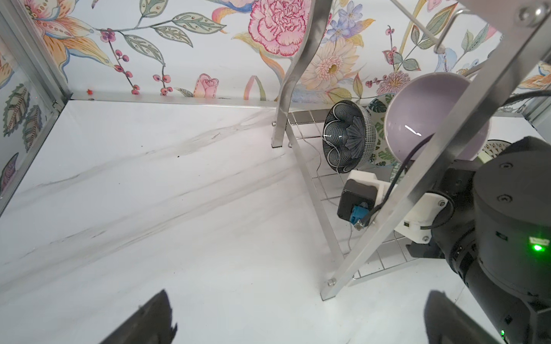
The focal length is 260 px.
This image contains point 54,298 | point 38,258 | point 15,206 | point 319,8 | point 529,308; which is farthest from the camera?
point 15,206

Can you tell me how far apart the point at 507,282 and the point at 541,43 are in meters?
0.12

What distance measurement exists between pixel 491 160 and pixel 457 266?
0.10 metres

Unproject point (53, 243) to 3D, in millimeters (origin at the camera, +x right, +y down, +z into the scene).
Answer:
(-287, 86, 369)

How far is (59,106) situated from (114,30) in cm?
19.1

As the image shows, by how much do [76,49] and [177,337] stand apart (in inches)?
19.44

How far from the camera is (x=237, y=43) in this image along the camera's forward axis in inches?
20.14

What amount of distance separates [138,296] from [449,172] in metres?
0.37

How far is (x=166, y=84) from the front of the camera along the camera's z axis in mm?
564

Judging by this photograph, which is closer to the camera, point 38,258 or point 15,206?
point 38,258

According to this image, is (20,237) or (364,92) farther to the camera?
(364,92)

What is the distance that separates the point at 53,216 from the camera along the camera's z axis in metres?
0.39

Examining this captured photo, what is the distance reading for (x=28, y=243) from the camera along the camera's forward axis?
36.7 cm

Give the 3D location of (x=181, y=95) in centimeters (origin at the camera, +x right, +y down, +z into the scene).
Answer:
(-20.5, -15.9, 58.7)

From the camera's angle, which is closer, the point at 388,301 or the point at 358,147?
the point at 388,301

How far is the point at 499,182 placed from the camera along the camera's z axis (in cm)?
13.7

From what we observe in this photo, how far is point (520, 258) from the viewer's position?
12.7cm

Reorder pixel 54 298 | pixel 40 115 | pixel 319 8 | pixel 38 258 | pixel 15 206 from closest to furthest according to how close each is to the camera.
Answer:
pixel 319 8
pixel 54 298
pixel 38 258
pixel 15 206
pixel 40 115

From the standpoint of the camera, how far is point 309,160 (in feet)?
1.62

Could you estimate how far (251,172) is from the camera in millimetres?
466

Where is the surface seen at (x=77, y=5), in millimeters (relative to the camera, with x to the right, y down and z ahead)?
(-321, -256, 445)

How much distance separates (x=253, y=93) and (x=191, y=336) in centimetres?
45.1

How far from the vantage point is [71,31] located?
473 mm
